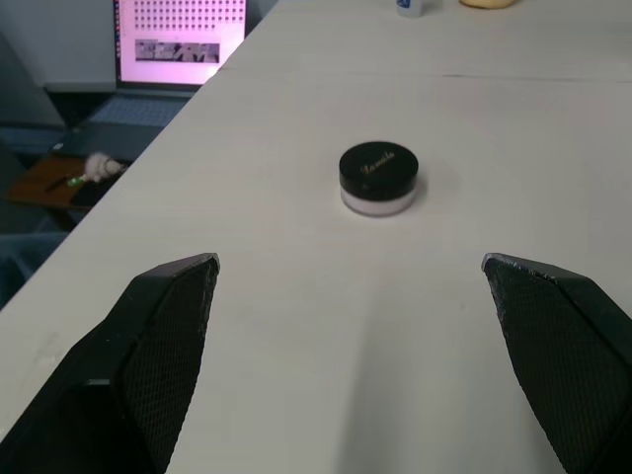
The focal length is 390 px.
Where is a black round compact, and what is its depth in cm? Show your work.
Pixel: (378, 170)
Opposite edges: (340, 179), (416, 179)
Span in the image = 416 − 340 = 76 px
Real span ≈ 5.1 cm
Depth = focal length × real span / span in the image = 390 × 5.1 / 76 = 26.2 cm
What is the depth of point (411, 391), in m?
0.18
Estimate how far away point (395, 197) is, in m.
0.26
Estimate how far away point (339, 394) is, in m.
0.19
